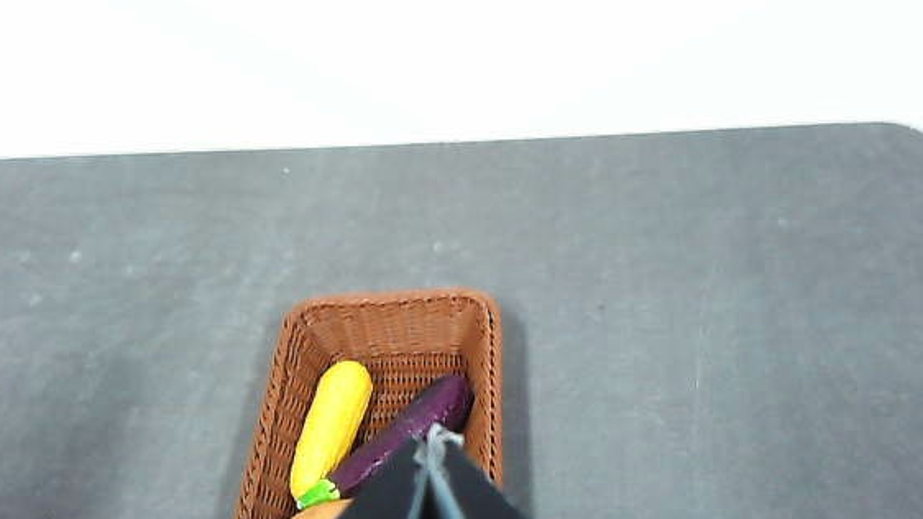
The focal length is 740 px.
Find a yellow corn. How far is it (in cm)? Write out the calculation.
Pixel: (345, 386)
Opposite edges: (304, 421), (353, 440)
Span in pixels = √((353 − 304)² + (440 − 421)²) = 53 px
True span ≈ 4.1 cm
Depth = focal length × true span / span in pixels = 740 × 4.1 / 53 = 57.2 cm
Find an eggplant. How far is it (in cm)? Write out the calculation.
Pixel: (444, 403)
Opposite edges: (338, 499), (469, 386)
Span in pixels = √((469 − 338)² + (499 − 386)²) = 173 px
True span ≈ 13.9 cm
Depth = focal length × true span / span in pixels = 740 × 13.9 / 173 = 59.5 cm
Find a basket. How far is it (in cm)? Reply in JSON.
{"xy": [411, 337], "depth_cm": 66.7}
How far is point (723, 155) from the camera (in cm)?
83.7
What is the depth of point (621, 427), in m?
0.62
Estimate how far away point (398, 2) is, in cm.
77.6
